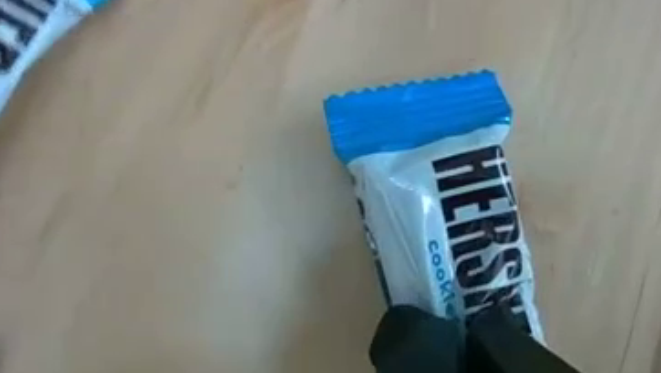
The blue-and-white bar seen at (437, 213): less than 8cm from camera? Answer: No
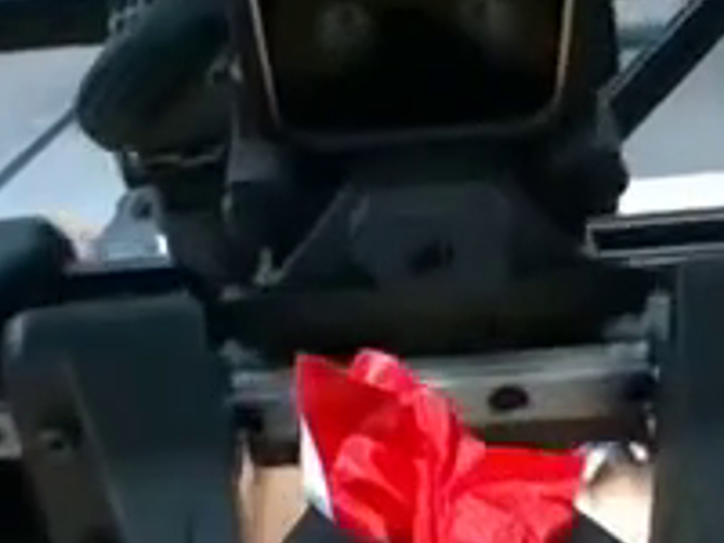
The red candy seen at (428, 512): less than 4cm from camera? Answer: No
